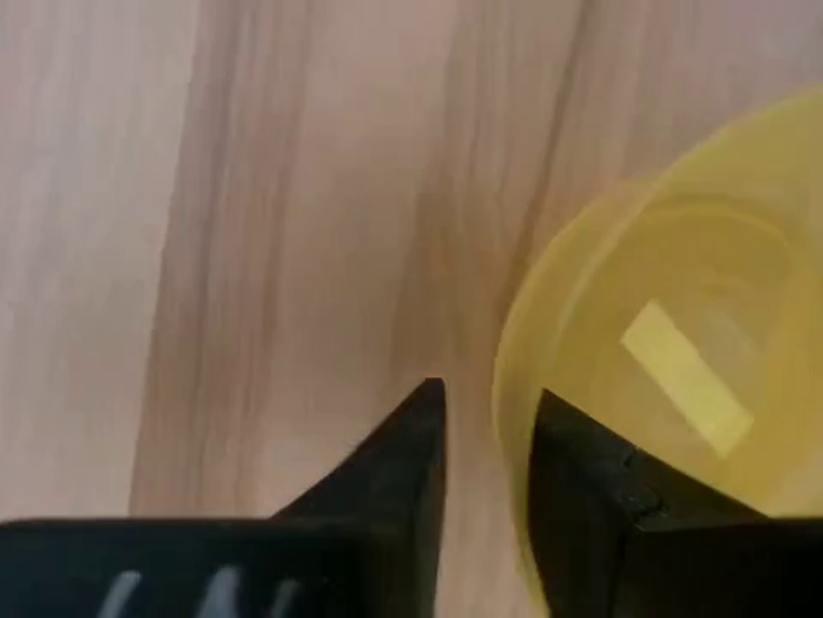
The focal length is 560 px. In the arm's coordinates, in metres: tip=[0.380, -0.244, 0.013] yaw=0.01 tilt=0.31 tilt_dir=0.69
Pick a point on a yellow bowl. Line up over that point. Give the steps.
Yellow bowl: at (719, 344)
Spot straight below the gripper: (459, 389)
Error right in the image: about 0.063 m
Error up in the image: about 0.007 m
Image right, in the arm's axes = (cos(yaw), sin(yaw)) = (cos(0.01), sin(0.01)) = (1.000, 0.010)
Image up, in the arm's axes = (-sin(yaw), cos(yaw)) = (-0.010, 1.000)
Move = error right * image right + error up * image up = 0.063 * (1.000, 0.010) + 0.007 * (-0.010, 1.000) = (0.063, 0.008) m
Target = tip + move = (0.380, -0.244) + (0.063, 0.008) = (0.443, -0.236) m
Length of the move = sqrt(0.063^2 + 0.008^2) = 0.064 m
Lined up already (within 0.02 m)? 0.064 >= 0.02, so no
